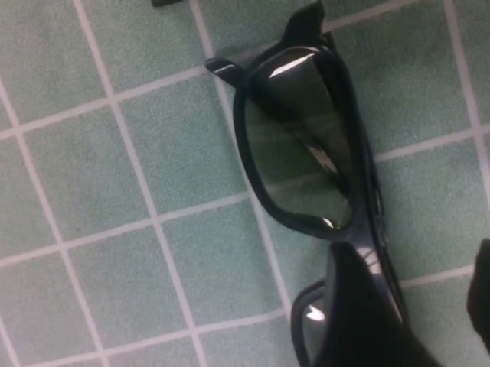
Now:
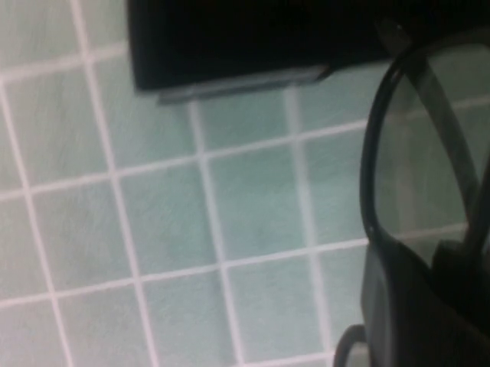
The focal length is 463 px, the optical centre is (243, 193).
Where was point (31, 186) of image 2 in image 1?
[20, 124]
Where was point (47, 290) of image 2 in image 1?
[54, 242]
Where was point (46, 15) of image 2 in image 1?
out of view
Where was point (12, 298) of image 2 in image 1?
[18, 256]
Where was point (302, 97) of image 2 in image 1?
out of view
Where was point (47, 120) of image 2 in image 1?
[29, 42]
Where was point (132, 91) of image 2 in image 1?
out of view
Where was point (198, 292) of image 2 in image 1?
[227, 227]
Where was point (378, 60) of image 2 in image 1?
out of view
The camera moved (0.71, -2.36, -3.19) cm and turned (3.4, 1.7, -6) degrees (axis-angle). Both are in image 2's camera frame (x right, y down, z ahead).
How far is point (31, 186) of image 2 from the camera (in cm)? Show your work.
Match in image 1: (20, 124)
Lens distortion: small
Corrected for the turn = (20, 124) rotated by (-3.4, -1.7, 6) degrees = (12, 127)
Disparity in y = 127 - 186 = -59 px
Pixels from centre = 127 - 193 = -66 px
Depth = (focal length * move down - pixels from centre * move ahead) / disparity = (463 * (-2.36) - (-66) * (-3.19)) / (-59) = (-1092.68 - 210.54) / (-59) = -1303.22 / (-59) = 22.1 cm
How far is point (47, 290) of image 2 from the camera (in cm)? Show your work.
Match in image 1: (54, 242)
Lens distortion: small
Corrected for the turn = (54, 242) rotated by (-3.4, -1.7, 6) degrees = (31, 250)
Disparity in y = 250 - 290 = -40 px
Pixels from centre = 250 - 193 = 57 px
Depth = (focal length * move down - pixels from centre * move ahead) / disparity = (463 * (-2.36) - 57 * (-3.19)) / (-40) = (-1092.68 - (-181.83)) / (-40) = -910.85 / (-40) = 22.8 cm
